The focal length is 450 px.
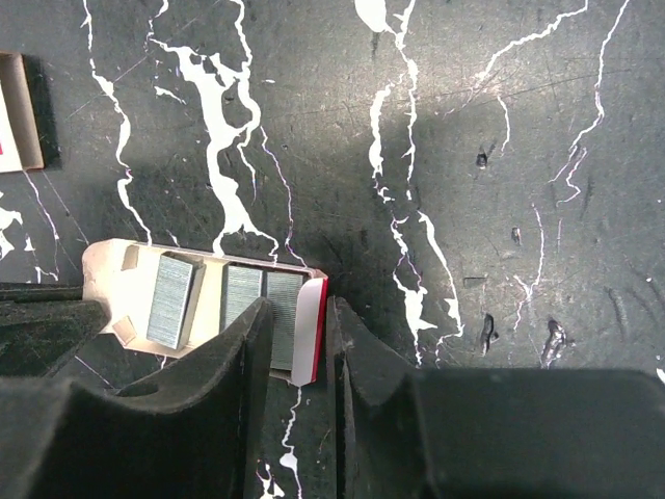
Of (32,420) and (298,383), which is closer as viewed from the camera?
(32,420)

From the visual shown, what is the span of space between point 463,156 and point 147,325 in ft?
0.410

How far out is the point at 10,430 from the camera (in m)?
0.031

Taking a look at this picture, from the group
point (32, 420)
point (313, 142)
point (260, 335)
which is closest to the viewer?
point (32, 420)

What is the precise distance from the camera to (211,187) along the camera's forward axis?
0.505ft

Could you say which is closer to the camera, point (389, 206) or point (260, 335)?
point (260, 335)

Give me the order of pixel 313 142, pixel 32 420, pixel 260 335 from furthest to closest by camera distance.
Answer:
pixel 313 142
pixel 260 335
pixel 32 420

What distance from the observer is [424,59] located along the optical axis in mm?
136

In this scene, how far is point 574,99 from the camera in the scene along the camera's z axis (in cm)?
13.2

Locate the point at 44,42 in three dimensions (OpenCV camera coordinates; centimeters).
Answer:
(-9.9, -7.1, 15.1)

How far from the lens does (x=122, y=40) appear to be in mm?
147

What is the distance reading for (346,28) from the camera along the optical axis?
0.449 ft

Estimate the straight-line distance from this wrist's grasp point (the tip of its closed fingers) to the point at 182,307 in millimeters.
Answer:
42

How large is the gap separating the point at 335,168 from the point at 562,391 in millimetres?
120

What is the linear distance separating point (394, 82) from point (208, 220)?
0.252 feet

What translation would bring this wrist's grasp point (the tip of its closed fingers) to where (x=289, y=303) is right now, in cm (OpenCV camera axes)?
(-0.3, -0.1, 0.3)

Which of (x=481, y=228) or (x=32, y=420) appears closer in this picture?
(x=32, y=420)

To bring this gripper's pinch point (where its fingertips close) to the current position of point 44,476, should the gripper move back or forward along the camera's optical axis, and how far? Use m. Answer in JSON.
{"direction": "back", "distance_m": 0.115}

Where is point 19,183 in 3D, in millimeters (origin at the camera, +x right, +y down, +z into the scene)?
(-117, -25, 164)

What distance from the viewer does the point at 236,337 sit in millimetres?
105

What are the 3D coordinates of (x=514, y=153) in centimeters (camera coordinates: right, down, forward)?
(5.5, -2.9, 13.8)

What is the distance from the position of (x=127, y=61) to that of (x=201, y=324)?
0.306 ft

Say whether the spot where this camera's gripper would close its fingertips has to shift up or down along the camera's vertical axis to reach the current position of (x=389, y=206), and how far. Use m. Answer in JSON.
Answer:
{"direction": "up", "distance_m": 0.033}

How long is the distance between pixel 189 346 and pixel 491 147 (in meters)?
0.124

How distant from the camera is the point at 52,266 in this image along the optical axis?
17.0cm

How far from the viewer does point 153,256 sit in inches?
6.29

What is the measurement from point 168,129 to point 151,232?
1.46 inches
